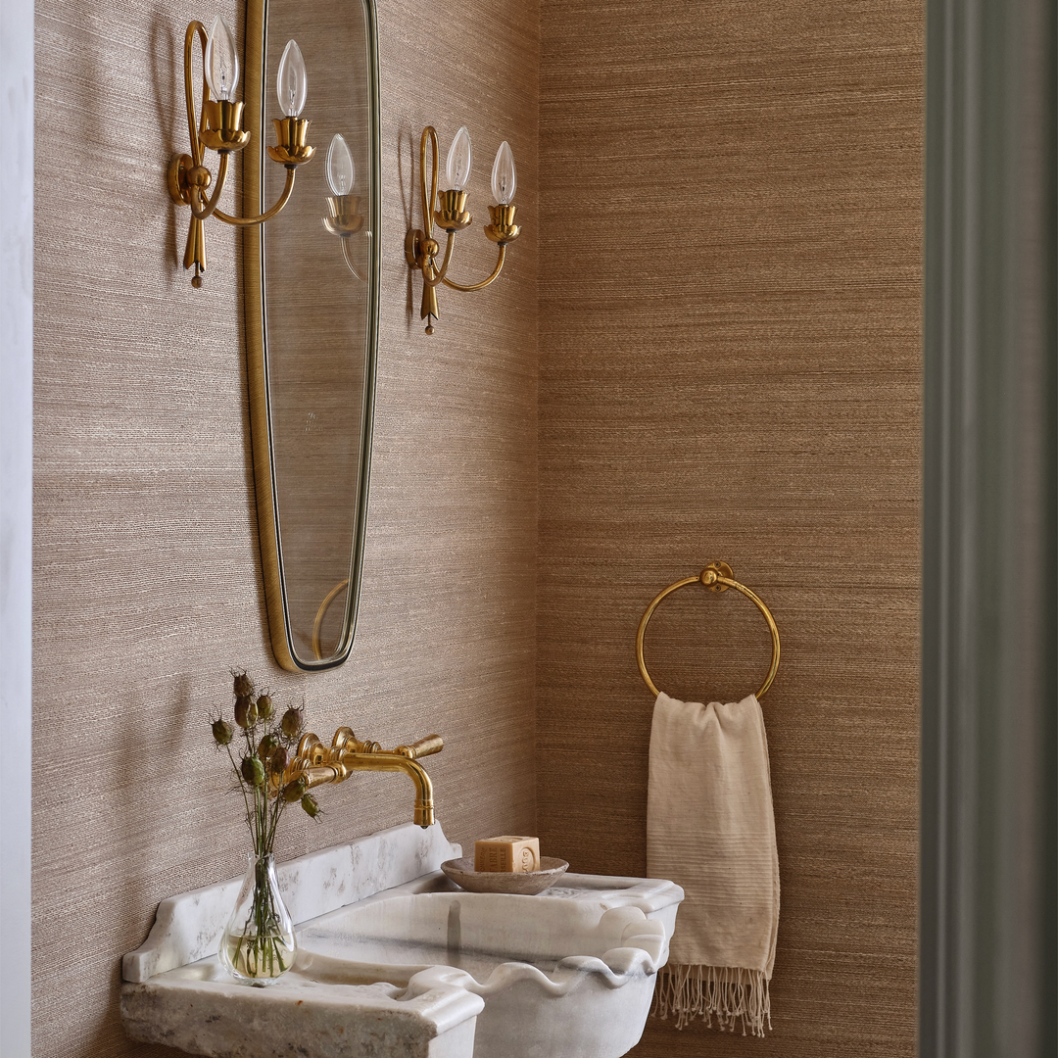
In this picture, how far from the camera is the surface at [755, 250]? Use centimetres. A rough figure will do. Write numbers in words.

two hundred seventy-four centimetres

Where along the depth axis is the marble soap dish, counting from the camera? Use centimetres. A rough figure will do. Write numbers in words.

two hundred twenty-nine centimetres

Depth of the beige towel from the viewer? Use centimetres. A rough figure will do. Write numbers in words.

two hundred sixty-six centimetres

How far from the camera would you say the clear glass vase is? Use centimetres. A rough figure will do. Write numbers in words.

one hundred ninety-four centimetres

